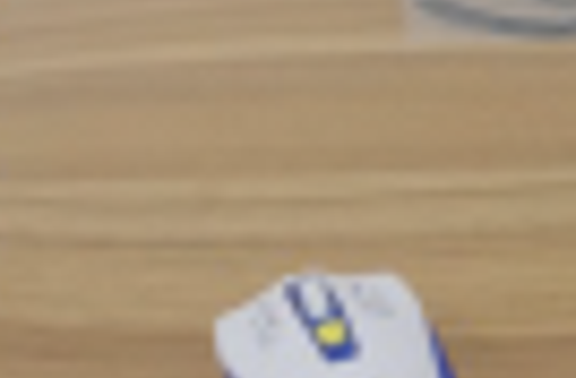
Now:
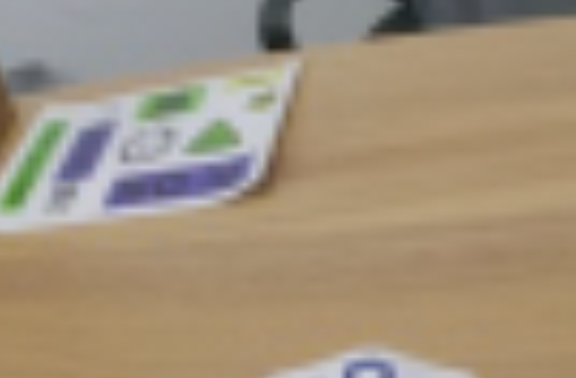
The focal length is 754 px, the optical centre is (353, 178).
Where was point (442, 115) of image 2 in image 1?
[75, 9]
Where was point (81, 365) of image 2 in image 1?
out of view
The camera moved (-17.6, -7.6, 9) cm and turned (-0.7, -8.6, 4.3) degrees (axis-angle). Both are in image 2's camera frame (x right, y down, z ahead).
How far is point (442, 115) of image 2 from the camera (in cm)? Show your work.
Same point in image 1: (75, 9)
Lens distortion: too large to triangulate
Depth by eye ≈ 42.2 cm
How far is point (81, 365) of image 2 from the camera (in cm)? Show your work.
Same point in image 1: out of view, so can't triangulate
Depth by eye ≈ 32.3 cm
